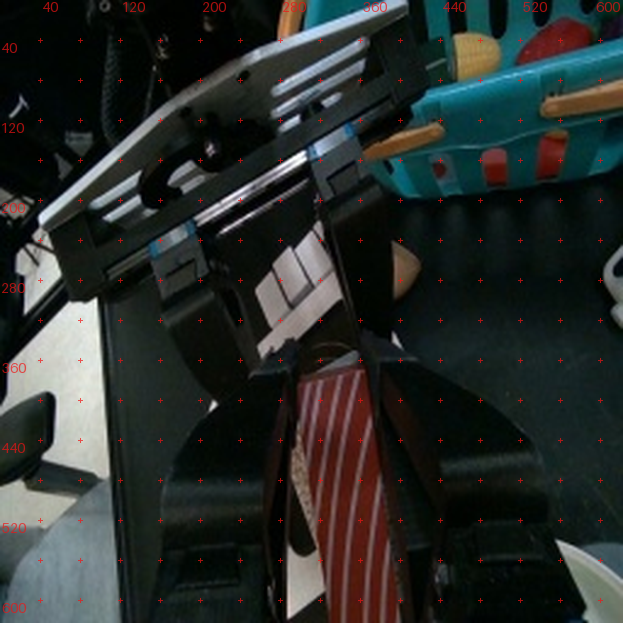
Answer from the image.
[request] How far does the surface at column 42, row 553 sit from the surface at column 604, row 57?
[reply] 29.1 in
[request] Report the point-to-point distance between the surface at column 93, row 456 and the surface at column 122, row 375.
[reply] 46.9 in
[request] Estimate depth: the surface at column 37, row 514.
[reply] 56.4 in
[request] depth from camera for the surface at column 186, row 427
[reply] 14.9 in
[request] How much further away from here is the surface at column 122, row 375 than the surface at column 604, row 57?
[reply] 10.6 in
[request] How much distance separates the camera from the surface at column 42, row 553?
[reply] 21.7 in
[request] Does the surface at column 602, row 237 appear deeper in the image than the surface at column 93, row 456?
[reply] no
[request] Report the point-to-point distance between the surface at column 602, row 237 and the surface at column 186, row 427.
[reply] 14.6 in
